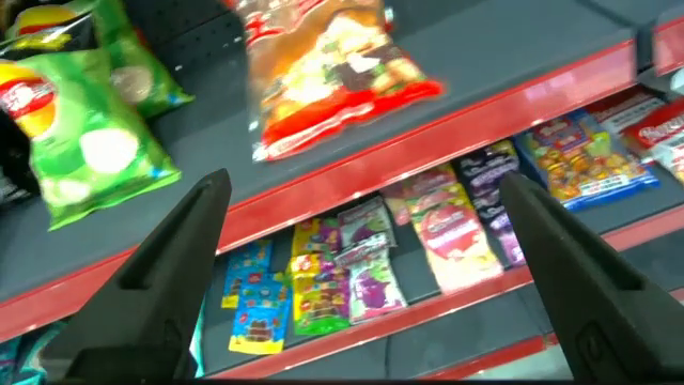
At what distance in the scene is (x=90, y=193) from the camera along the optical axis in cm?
37.3

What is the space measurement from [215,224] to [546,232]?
0.314 feet

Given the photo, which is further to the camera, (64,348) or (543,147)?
(543,147)

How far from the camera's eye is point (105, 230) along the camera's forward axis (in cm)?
37.0

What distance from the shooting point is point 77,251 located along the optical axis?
0.365 meters

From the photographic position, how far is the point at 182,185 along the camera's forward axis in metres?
0.376

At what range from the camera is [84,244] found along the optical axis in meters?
0.368

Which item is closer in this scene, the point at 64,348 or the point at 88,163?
the point at 64,348

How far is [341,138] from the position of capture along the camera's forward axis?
0.326 metres

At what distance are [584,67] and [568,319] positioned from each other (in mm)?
290

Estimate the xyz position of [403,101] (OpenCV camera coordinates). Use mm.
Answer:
(56, -88, 318)

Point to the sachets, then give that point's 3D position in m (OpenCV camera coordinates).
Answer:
(363, 279), at (0.043, 0.152, 0.662)

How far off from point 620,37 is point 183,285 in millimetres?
376

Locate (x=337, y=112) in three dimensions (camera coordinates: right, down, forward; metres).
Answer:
(-0.003, -0.078, 0.320)

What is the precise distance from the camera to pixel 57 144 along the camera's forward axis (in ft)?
1.162

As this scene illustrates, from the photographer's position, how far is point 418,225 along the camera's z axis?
2.190ft

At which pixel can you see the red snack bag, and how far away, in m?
[332,74], 0.309 m

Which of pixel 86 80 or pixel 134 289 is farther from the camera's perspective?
pixel 86 80

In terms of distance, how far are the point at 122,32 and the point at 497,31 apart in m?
0.441
